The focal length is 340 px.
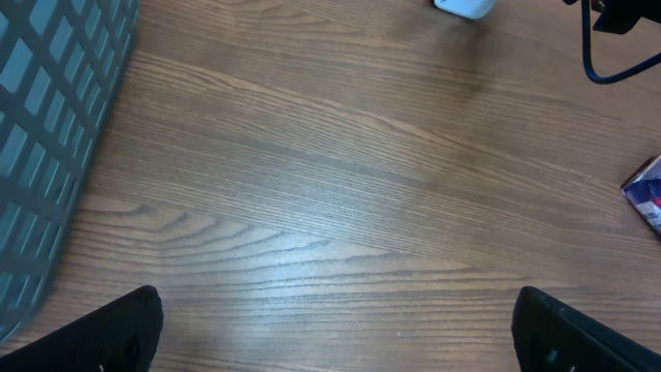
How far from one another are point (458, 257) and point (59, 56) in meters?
0.396

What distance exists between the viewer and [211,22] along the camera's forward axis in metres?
0.386

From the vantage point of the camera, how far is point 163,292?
0.295m

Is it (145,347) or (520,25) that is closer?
(145,347)

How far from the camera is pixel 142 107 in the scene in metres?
0.336

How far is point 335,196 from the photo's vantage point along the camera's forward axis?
0.365 metres

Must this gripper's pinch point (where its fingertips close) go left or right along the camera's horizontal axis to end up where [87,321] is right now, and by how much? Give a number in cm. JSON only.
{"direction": "left", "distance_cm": 5.2}

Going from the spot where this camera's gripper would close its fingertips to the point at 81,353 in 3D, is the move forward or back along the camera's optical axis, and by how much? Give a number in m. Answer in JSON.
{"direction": "back", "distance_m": 0.028}

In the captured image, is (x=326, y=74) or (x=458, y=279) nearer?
(x=458, y=279)

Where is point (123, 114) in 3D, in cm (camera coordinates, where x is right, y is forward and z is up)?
(-20.6, 32.9, 7.2)

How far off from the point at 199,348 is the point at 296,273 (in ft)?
0.348

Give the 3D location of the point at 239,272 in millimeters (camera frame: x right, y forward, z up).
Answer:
(-88, 317, -81)

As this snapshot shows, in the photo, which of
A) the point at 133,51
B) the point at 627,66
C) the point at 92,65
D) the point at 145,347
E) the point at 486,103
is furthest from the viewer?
the point at 627,66

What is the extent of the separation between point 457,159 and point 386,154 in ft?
0.319

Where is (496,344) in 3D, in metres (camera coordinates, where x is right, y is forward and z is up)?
(0.182, 0.368, -0.175)

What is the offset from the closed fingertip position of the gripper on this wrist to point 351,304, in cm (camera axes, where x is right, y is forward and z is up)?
(2.1, 24.2, -8.5)

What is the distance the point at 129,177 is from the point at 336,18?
315 mm

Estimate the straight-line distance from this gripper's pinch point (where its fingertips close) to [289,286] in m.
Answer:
0.242

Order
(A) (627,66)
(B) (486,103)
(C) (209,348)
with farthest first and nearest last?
1. (A) (627,66)
2. (B) (486,103)
3. (C) (209,348)

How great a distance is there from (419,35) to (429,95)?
0.096m

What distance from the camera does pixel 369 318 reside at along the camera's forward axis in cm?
33.8

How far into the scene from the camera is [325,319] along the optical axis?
326mm

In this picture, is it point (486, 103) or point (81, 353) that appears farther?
point (486, 103)

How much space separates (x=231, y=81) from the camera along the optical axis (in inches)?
14.62

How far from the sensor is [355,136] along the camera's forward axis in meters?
0.394

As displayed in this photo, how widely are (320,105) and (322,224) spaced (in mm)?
140

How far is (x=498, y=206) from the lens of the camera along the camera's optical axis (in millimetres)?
421
